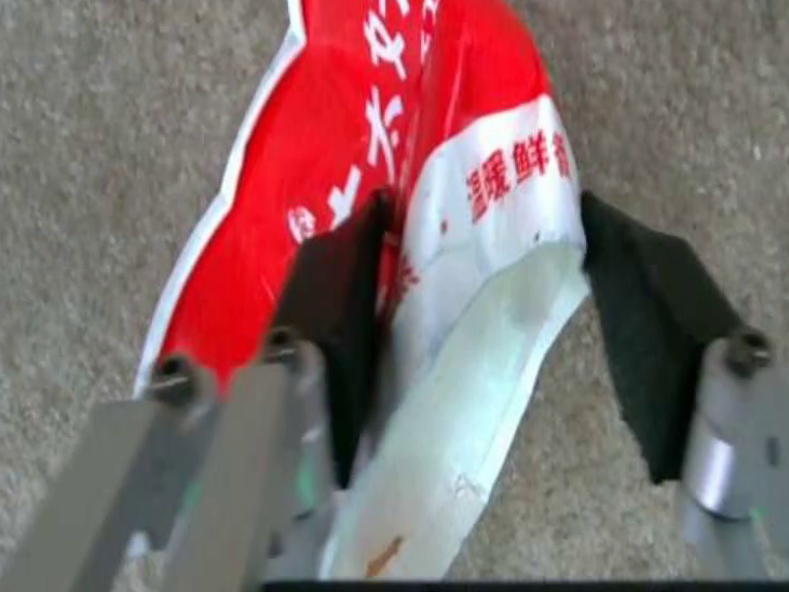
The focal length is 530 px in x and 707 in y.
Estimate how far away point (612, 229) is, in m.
0.107
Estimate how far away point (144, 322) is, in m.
0.160
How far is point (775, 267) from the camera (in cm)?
13.1
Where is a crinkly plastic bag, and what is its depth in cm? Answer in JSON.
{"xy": [406, 83], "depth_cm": 12.3}
